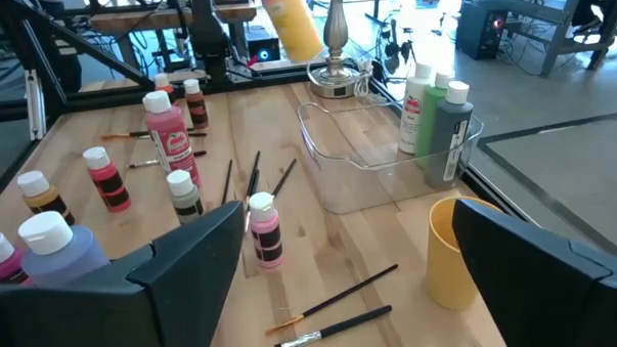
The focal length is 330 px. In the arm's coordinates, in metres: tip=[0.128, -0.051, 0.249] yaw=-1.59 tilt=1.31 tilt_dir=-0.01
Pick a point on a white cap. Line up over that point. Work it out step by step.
White cap: pixel (44, 230)
Spot straight below the gripper: below the picture
Error right in the picture ≈ -0.227 m
Error up in the picture ≈ 0.093 m
Picture right, in the arm's axes = (cos(yaw), sin(yaw)) = (cos(-1.59), sin(-1.59)) = (-0.019, -1.000)
Picture up, in the arm's axes = (-sin(yaw), cos(yaw)) = (1.000, -0.019)
Move = error right × picture right + error up × picture up = -0.227 × (-0.019, -1.000) + 0.093 × (1.000, -0.019) = (0.097, 0.225) m
New position = tip + move = (0.128, -0.051) + (0.097, 0.225) = (0.225, 0.174) m
Distance to move = √(0.097² + 0.225²) = 0.245 m
Lined up to begin with (within 0.02 m)? 0.245 ≥ 0.02, so no
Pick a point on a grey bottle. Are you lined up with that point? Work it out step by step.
Grey bottle: pixel (448, 131)
Spot straight below the gripper: below the picture
Error right in the picture ≈ 0.153 m
Error up in the picture ≈ 0.325 m
Picture right, in the arm's axes = (cos(yaw), sin(yaw)) = (cos(-1.59), sin(-1.59)) = (-0.019, -1.000)
Picture up, in the arm's axes = (-sin(yaw), cos(yaw)) = (1.000, -0.019)
Move = error right × picture right + error up × picture up = 0.153 × (-0.019, -1.000) + 0.325 × (1.000, -0.019) = (0.322, -0.159) m
New position = tip + move = (0.128, -0.051) + (0.322, -0.159) = (0.450, -0.210) m
Distance to move = √(0.322² + (-0.159)²) = 0.359 m
Lined up (within 0.02 m)? 0.359 ≥ 0.02, so no
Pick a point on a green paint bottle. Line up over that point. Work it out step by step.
Green paint bottle: pixel (437, 91)
Spot straight below the gripper: below the picture
Error right in the picture ≈ 0.147 m
Error up in the picture ≈ 0.379 m
Picture right, in the arm's axes = (cos(yaw), sin(yaw)) = (cos(-1.59), sin(-1.59)) = (-0.019, -1.000)
Picture up, in the arm's axes = (-sin(yaw), cos(yaw)) = (1.000, -0.019)
Move = error right × picture right + error up × picture up = 0.147 × (-0.019, -1.000) + 0.379 × (1.000, -0.019) = (0.376, -0.154) m
New position = tip + move = (0.128, -0.051) + (0.376, -0.154) = (0.504, -0.205) m
Distance to move = √(0.376² + (-0.154)²) = 0.406 m
Lined up to begin with (within 0.02 m)? 0.406 ≥ 0.02, so no
